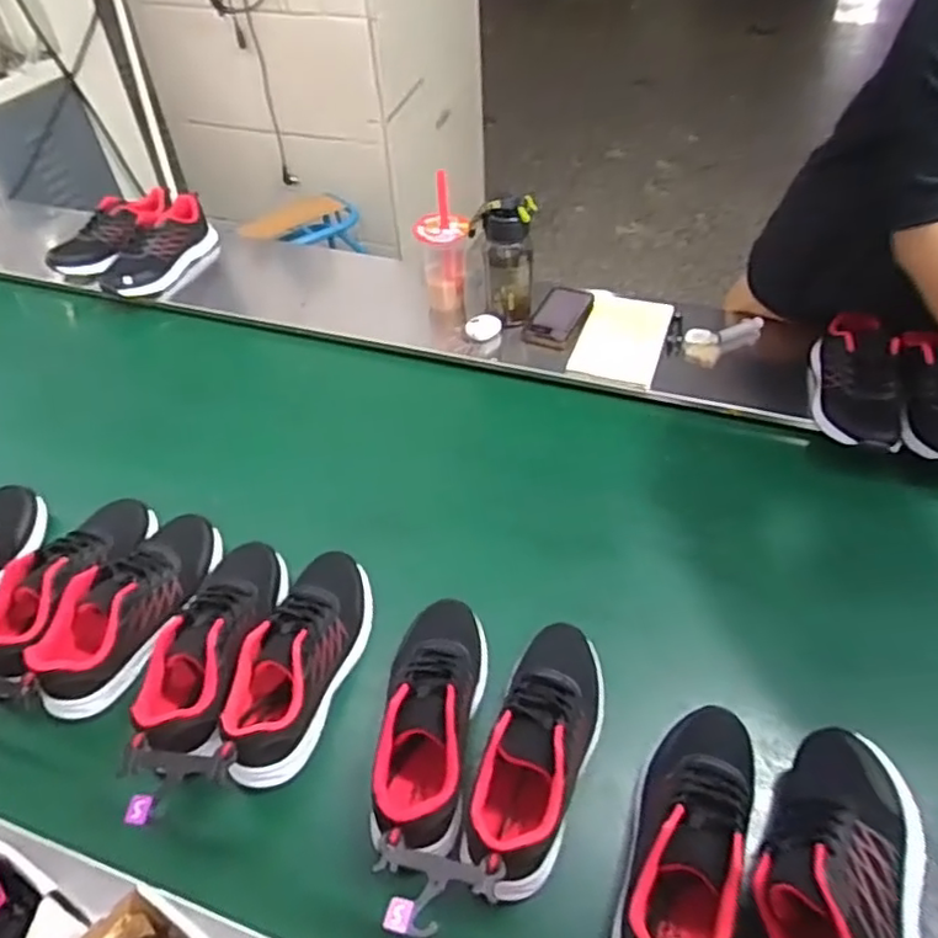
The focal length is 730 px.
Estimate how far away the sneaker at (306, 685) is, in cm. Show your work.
Opposite edges: (351, 555), (237, 785)
Real span across the view ≈ 26.8 cm
Span in pixels = √((351 − 237)² + (785 − 555)²) = 257 px
Distance from the camera = focal length × real span / span in pixels = 730 × 26.8 / 257 = 76.1 cm
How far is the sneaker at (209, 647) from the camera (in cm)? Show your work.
Opposite edges: (256, 542), (159, 751)
Real span across the view ≈ 24.1 cm
Span in pixels = √((256 − 159)² + (751 − 542)²) = 230 px
Distance from the camera = focal length × real span / span in pixels = 730 × 24.1 / 230 = 76.5 cm
